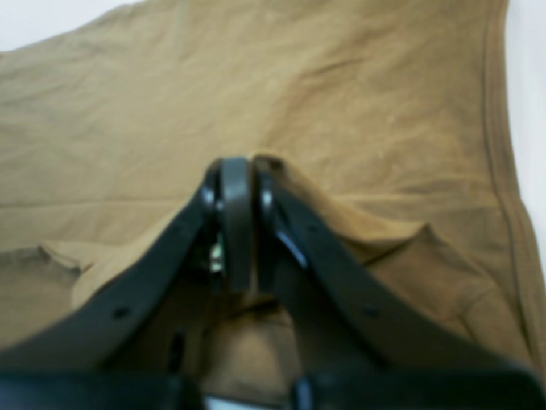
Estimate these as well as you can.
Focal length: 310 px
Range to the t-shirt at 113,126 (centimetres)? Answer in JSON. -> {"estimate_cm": 24.1}
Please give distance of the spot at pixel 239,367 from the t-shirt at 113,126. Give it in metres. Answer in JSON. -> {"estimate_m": 0.202}
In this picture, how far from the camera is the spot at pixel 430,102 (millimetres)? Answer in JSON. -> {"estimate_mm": 178}
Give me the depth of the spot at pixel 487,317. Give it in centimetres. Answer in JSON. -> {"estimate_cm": 13.8}
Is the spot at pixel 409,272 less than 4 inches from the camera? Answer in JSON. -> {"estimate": false}
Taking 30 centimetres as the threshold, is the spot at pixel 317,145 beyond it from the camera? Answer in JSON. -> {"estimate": false}
